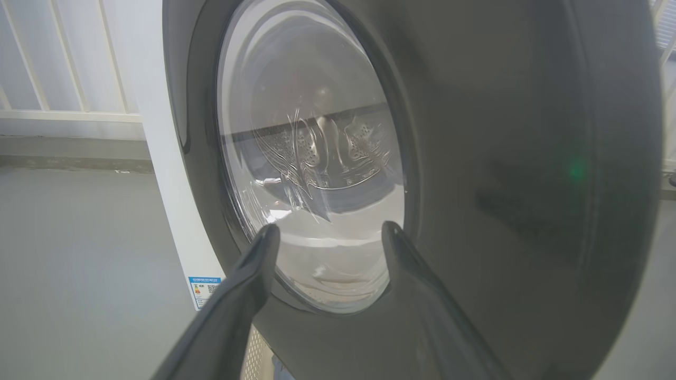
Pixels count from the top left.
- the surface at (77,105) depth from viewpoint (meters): 1.014
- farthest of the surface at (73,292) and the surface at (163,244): surface at (163,244)
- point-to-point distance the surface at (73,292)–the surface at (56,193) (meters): 0.577
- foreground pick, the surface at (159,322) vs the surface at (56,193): surface at (159,322)
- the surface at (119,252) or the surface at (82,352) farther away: surface at (119,252)
